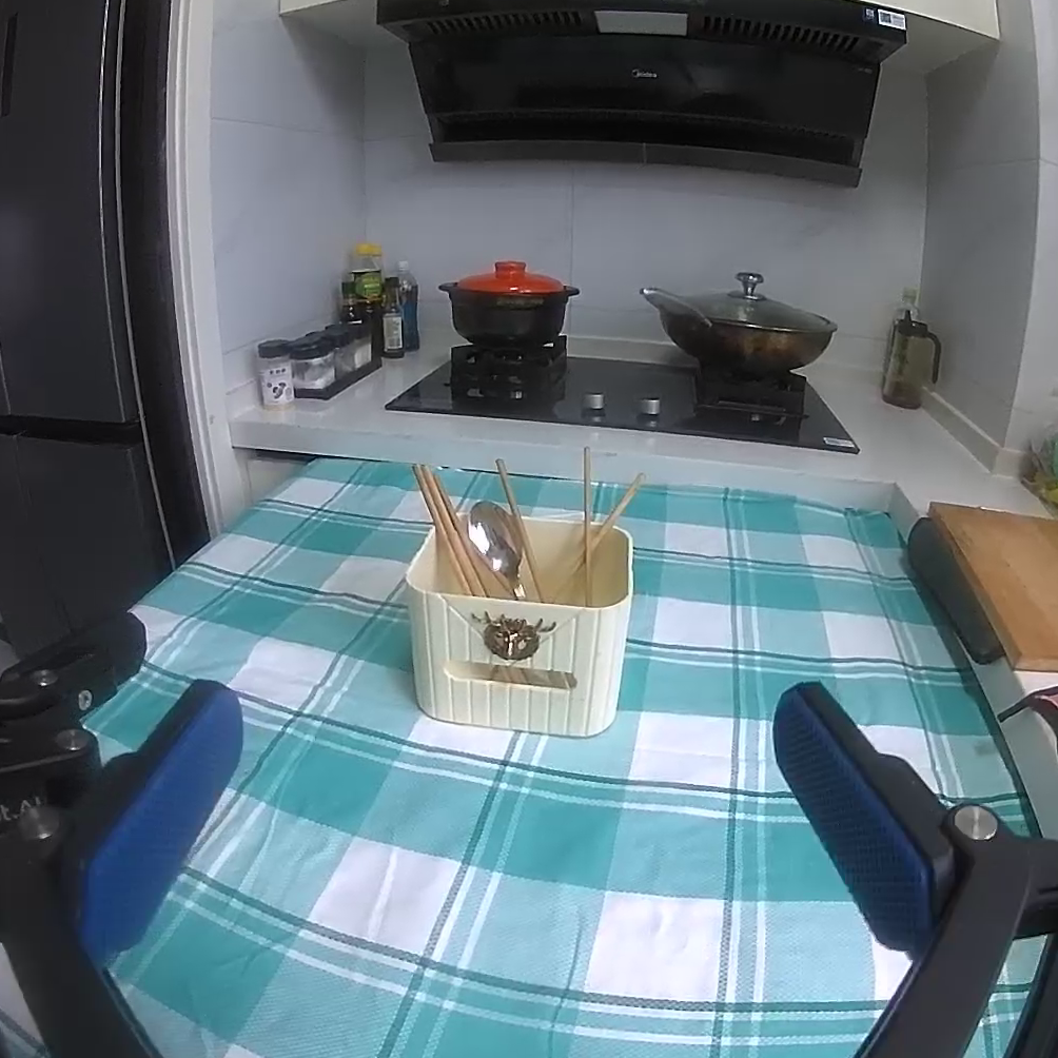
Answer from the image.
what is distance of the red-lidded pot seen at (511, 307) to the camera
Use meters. 1.084 meters
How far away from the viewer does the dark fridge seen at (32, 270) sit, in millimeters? 948 millimeters
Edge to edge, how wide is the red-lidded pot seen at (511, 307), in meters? 0.209 meters
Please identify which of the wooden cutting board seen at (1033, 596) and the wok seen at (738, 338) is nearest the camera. the wooden cutting board
